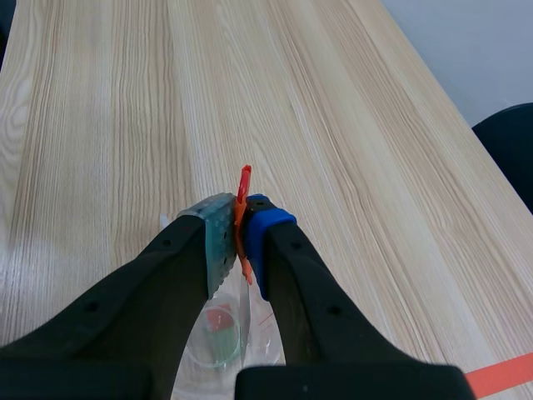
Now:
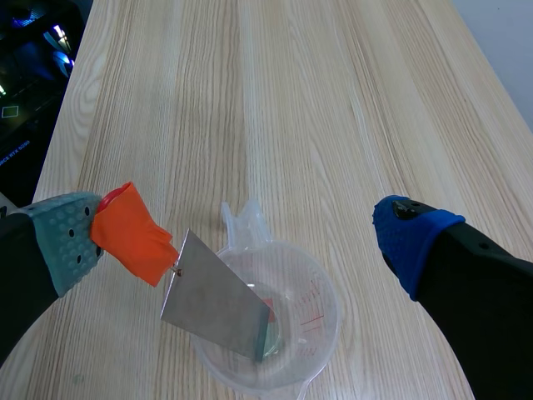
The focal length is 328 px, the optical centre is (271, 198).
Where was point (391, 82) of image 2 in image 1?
[327, 77]
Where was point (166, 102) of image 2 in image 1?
[102, 120]
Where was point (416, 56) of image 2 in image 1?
[349, 50]
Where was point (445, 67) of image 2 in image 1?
[376, 59]
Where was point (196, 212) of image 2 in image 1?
[143, 228]
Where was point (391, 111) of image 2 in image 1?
[330, 105]
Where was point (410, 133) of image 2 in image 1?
[349, 125]
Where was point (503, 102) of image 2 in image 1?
[432, 87]
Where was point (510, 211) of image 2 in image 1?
[448, 187]
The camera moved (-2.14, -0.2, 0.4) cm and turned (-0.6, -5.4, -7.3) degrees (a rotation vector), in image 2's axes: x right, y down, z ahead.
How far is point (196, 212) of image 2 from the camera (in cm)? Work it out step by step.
Match in image 1: (143, 228)
Lens distortion: small
With the camera's turn undone = (143, 228) rotated by (0.6, 5.4, 7.3) degrees = (175, 210)
Parallax in x = 175 - 196 = -21 px
Pixels from centre = 175 - 271 = -96 px
Depth = (focal length * move right - pixels from centre * move ahead) / parallax = (328 * (-2.14) - (-96) * 0.4) / (-21) = (-701.92 - (-38.4)) / (-21) = -663.52 / (-21) = 31.6 cm
